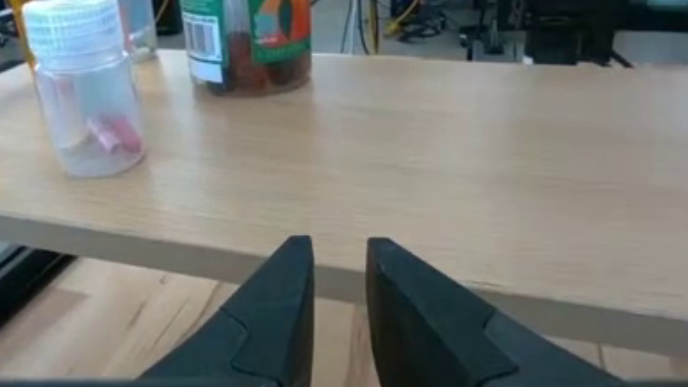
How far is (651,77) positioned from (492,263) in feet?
0.601

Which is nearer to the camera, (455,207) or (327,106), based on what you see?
(455,207)

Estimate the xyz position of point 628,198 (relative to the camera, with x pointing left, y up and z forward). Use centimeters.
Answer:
(-8.7, -0.1, 18.7)

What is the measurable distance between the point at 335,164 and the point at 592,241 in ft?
0.283

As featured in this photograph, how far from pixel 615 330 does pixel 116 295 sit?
1.018 ft

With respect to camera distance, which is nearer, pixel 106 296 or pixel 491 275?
pixel 491 275

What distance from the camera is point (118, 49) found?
0.193 metres

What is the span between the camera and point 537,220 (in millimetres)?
177

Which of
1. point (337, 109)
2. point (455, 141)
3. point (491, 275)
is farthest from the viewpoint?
point (337, 109)

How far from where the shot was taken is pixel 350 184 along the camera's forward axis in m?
0.197

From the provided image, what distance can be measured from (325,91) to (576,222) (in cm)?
14.1

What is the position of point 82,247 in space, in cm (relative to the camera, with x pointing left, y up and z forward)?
(8.3, -1.7, 17.7)

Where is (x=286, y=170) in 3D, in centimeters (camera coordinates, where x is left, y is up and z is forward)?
(2.1, 0.8, 20.7)

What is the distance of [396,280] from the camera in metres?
0.086

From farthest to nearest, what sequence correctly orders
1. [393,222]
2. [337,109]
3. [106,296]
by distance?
[106,296], [337,109], [393,222]

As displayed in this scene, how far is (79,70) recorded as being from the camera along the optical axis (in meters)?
0.184

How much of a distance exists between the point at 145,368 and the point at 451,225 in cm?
22.0

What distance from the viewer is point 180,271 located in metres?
0.170

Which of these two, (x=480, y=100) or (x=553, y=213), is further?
(x=480, y=100)

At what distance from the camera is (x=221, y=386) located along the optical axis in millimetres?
36

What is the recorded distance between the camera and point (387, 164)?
0.209m

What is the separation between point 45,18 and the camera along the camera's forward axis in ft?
0.576

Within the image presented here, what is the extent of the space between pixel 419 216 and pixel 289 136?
0.076 m
